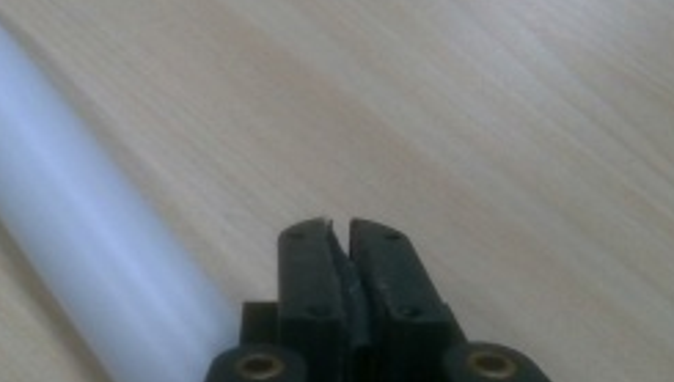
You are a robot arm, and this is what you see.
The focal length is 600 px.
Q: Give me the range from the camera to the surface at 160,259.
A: Close to 9.9 cm.
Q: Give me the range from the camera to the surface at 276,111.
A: Close to 15.7 cm.
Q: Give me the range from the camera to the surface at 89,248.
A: Close to 9.4 cm.
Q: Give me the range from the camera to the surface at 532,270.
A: Close to 15.1 cm.
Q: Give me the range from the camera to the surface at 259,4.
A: Close to 17.2 cm.
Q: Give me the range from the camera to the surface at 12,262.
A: Close to 12.3 cm.
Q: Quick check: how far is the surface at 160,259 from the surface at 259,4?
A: That's roughly 9.8 cm.
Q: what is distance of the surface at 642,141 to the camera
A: The camera is 17.8 cm from the surface at 642,141.
